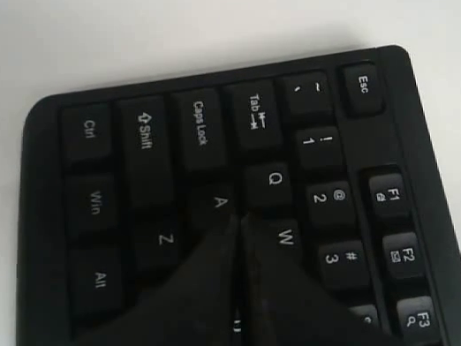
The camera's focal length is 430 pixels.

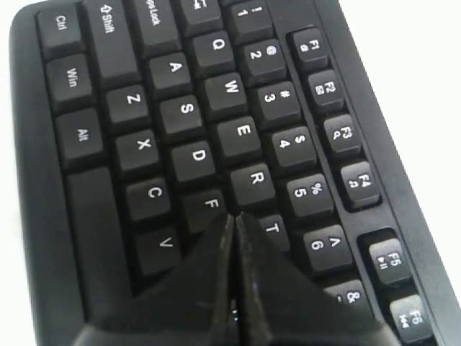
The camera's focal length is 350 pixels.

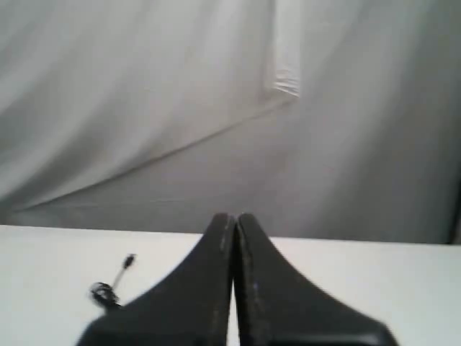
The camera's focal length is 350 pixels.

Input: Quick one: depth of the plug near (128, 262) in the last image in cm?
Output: 59.9 cm
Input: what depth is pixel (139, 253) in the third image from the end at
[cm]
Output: 13.6 cm
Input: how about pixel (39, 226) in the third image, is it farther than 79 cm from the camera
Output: yes
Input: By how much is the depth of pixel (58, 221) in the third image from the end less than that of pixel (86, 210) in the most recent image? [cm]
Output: 93.4 cm
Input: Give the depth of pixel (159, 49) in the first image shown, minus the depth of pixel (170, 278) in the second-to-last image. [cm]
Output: 9.1 cm
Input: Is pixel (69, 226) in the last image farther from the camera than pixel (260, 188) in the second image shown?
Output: yes
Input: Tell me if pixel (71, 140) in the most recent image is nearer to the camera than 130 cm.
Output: yes
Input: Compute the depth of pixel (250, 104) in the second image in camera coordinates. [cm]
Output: 13.5 cm
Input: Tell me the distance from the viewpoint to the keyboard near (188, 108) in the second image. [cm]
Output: 13.3 cm
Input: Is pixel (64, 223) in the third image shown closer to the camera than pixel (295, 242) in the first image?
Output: no
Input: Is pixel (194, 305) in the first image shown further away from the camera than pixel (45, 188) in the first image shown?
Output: no
